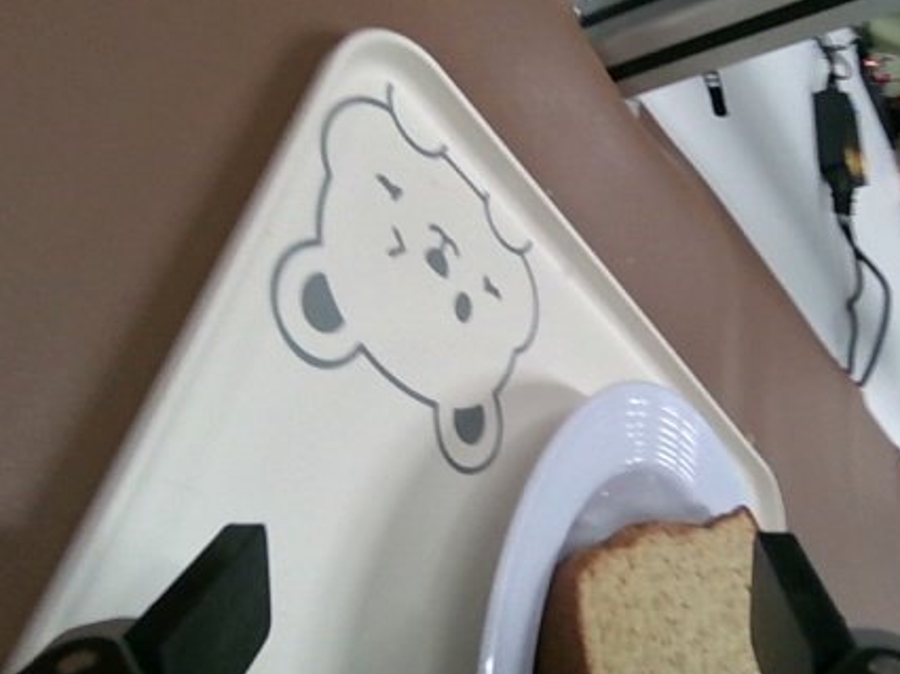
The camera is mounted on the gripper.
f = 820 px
**Looking at the image, how far left or right of the fingertips is the bread (metres)?**
right: 0.034 meters

**Looking at the image, how far left or right of the fingertips is the plate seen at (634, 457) (metres)?**
right: 0.035 meters

**Suppose you drive the end effector forward by 0.3 meters. Would you still come up short of the plate? (yes/no)**
no

